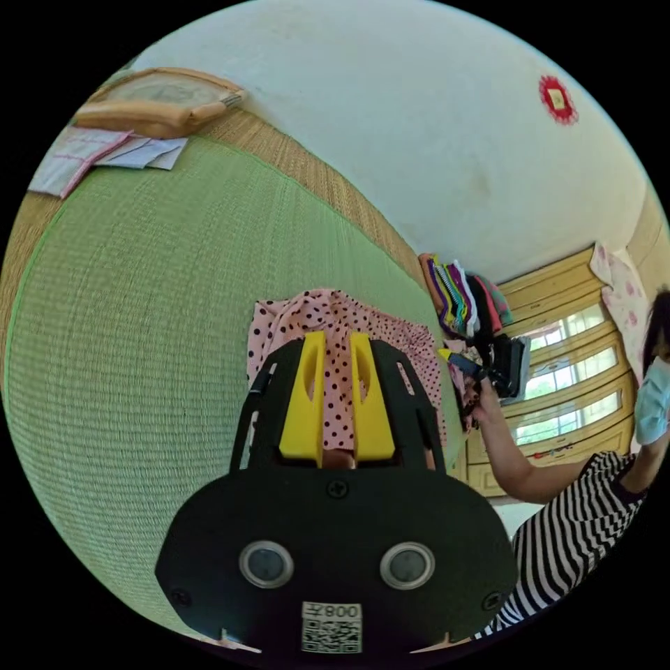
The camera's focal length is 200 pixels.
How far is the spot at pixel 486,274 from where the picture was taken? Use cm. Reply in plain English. The spot at pixel 486,274 sits about 162.2 cm away.
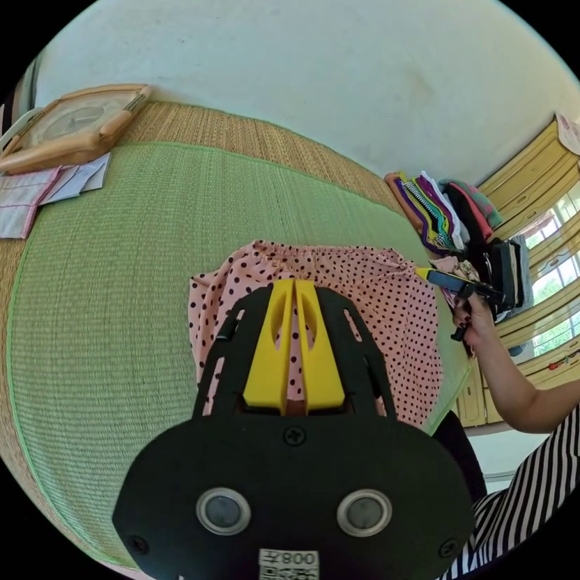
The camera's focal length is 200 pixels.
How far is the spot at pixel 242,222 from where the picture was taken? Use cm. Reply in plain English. The spot at pixel 242,222 sits about 42.8 cm away.
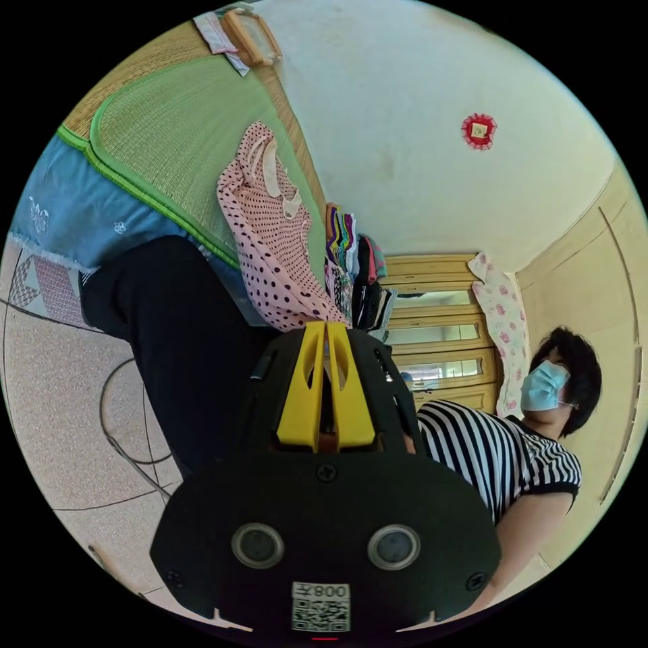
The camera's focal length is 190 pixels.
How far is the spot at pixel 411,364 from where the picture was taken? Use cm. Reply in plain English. The spot at pixel 411,364 sits about 237.6 cm away.
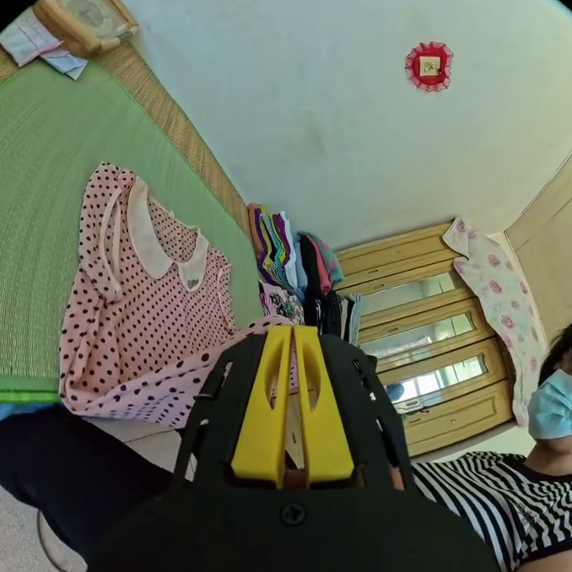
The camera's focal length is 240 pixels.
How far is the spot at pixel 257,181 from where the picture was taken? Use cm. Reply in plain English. The spot at pixel 257,181 sits about 170.6 cm away.
